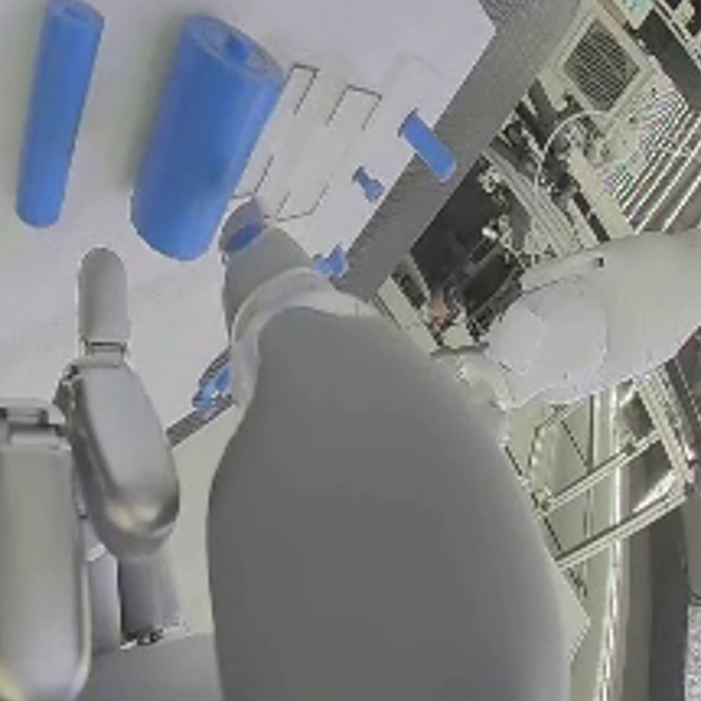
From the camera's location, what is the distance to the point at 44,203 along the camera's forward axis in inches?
3.67

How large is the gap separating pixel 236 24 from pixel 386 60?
0.122 metres

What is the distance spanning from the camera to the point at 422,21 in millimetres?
234

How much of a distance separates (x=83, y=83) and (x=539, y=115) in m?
0.862

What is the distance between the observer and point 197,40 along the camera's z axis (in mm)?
106

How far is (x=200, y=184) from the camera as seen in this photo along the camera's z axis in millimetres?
126

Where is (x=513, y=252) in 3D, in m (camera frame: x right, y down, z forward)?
(0.638, -0.295, 1.688)

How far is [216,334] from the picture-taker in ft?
1.067

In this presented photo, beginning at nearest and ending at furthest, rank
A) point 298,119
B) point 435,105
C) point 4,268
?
point 4,268 < point 298,119 < point 435,105

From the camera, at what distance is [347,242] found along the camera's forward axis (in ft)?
1.352

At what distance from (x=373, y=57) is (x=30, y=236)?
0.598 ft

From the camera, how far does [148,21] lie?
0.335ft

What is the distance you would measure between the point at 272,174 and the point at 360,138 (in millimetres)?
91

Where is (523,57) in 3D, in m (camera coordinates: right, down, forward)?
(0.225, -0.274, 0.490)

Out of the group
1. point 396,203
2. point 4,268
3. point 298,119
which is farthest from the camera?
point 396,203

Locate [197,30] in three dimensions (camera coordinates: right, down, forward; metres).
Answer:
(-0.038, -0.074, 0.109)

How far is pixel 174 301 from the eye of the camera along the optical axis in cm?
23.1

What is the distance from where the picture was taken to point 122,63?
0.342 ft

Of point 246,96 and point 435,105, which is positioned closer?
point 246,96

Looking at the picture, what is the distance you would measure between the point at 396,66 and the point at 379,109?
0.026m

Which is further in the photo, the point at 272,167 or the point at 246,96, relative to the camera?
the point at 272,167

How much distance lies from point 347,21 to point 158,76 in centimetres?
9.7
